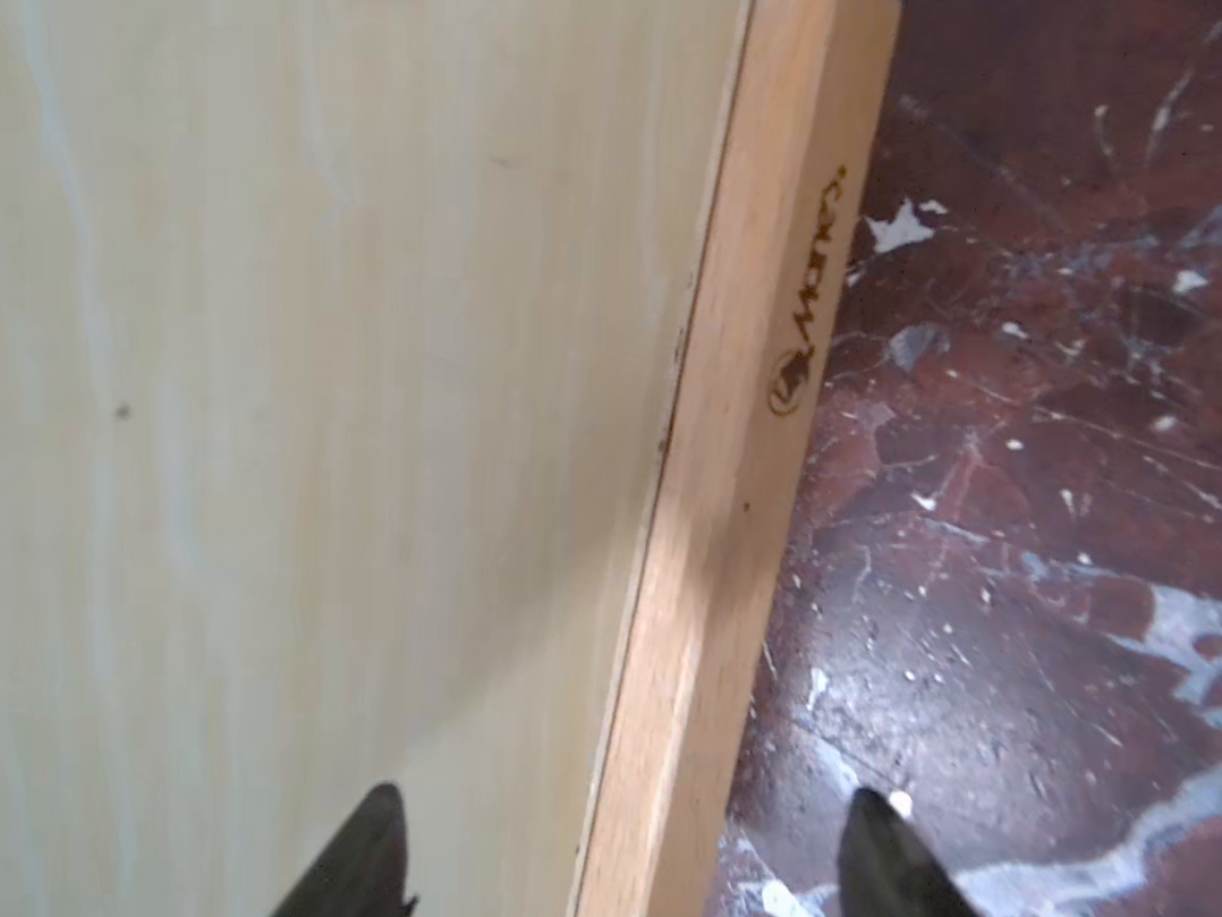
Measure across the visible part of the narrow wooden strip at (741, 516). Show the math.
Real size ≈ 2.3 cm
Edges: (658, 499), (789, 526)
Size in pixels = √((789 - 658)² + (526 - 499)²) = 134 px
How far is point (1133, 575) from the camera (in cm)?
15.1
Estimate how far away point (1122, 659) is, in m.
0.15
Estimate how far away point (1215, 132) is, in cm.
13.9
